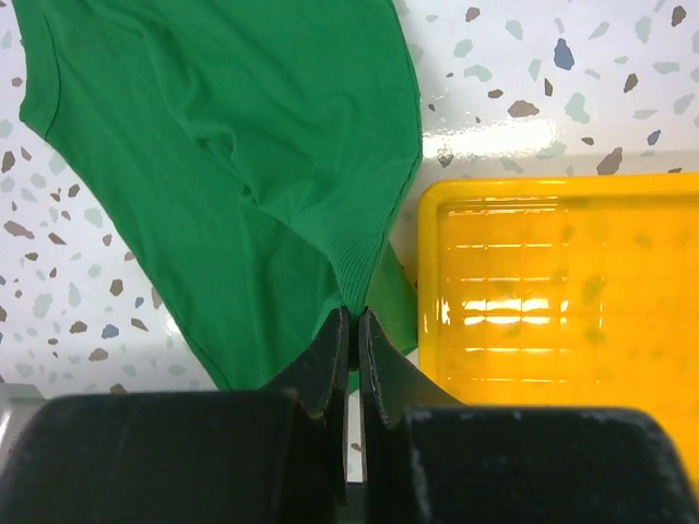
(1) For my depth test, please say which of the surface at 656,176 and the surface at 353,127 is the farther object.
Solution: The surface at 353,127, I'd say.
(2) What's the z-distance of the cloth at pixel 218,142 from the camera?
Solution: Its depth is about 32.1cm.
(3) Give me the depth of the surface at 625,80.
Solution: Roughly 29.3cm from the viewpoint.
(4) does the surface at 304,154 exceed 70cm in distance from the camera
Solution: nope
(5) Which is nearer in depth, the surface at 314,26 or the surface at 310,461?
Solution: Looks like the surface at 310,461.
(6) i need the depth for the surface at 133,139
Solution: Depth: 34.6cm.
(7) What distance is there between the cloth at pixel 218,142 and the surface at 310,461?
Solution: My estimate is 31.0cm.
